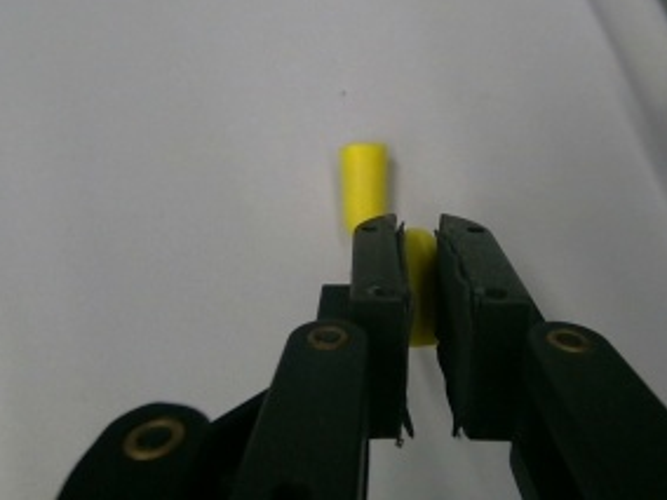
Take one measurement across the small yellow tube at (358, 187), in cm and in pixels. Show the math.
Physical size: about 1.1 cm
Endpoints: (344, 187), (386, 187)
Size in pixels = 386 - 344 = 42 px
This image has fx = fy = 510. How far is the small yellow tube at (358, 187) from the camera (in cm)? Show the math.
Depth = focal length * physical size / size in pixels = 510 * 1.1 / 42 = 13.4 cm
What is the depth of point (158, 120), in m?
0.15
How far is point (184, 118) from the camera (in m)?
0.15
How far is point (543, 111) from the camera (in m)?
0.14
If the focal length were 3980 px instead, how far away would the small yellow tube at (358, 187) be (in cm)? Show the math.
Depth = focal length * physical size / size in pixels = 3980 * 1.1 / 42 = 104.2 cm
